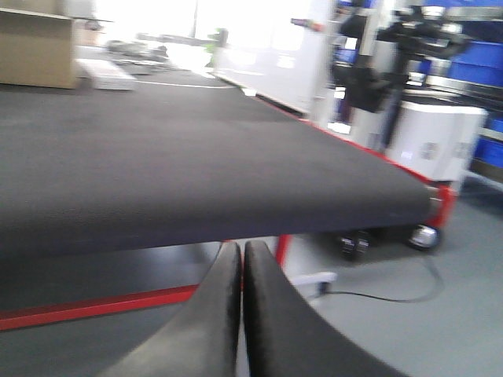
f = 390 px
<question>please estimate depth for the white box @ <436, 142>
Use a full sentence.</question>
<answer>Along the camera's viewing axis, the white box @ <436, 142> is 1.955 meters out.</answer>
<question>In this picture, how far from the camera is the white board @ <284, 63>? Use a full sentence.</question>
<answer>The white board @ <284, 63> appears at a camera distance of 1.592 meters.</answer>
